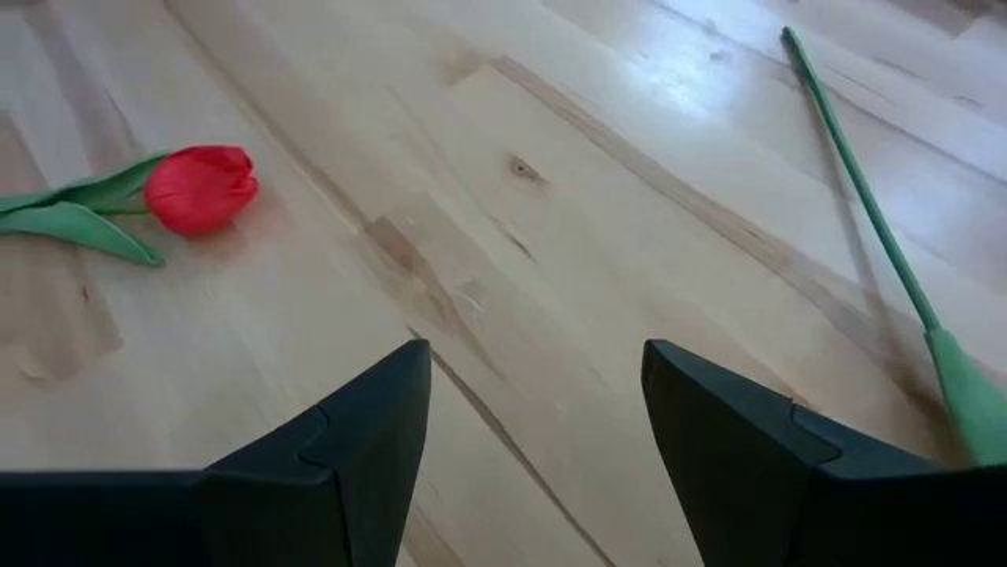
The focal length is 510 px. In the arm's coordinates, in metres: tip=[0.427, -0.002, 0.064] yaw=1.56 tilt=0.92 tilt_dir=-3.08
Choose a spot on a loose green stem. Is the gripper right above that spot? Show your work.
Loose green stem: pixel (858, 186)
Where the gripper would land: (550, 453)
Offset right in the image ≈ 0.136 m
Offset up in the image ≈ 0.108 m
Image right, in the arm's axes = (cos(yaw), sin(yaw)) = (cos(1.56), sin(1.56)) = (0.011, 1.000)
Image up, in the arm's axes = (-sin(yaw), cos(yaw)) = (-1.000, 0.011)
Move = offset right × image right + offset up × image up = 0.136 × (0.011, 1.000) + 0.108 × (-1.000, 0.011) = (-0.107, 0.137) m
New position = tip + move = (0.427, -0.002) + (-0.107, 0.137) = (0.320, 0.135) m
Distance to move = √((-0.107)² + 0.137²) = 0.174 m
Lined up (within 0.02 m)? 0.174 ≥ 0.02, so no
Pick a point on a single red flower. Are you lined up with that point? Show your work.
Single red flower: pixel (200, 186)
Where the gripper would land: (550, 453)
Offset right in the image ≈ -0.139 m
Offset up in the image ≈ 0.103 m
Image right, in the arm's axes = (cos(yaw), sin(yaw)) = (cos(1.56), sin(1.56)) = (0.011, 1.000)
Image up, in the arm's axes = (-sin(yaw), cos(yaw)) = (-1.000, 0.011)
Move = offset right × image right + offset up × image up = -0.139 × (0.011, 1.000) + 0.103 × (-1.000, 0.011) = (-0.105, -0.138) m
New position = tip + move = (0.427, -0.002) + (-0.105, -0.138) = (0.322, -0.140) m
Distance to move = √((-0.105)² + (-0.138)²) = 0.173 m
Lined up (within 0.02 m)? 0.173 ≥ 0.02, so no
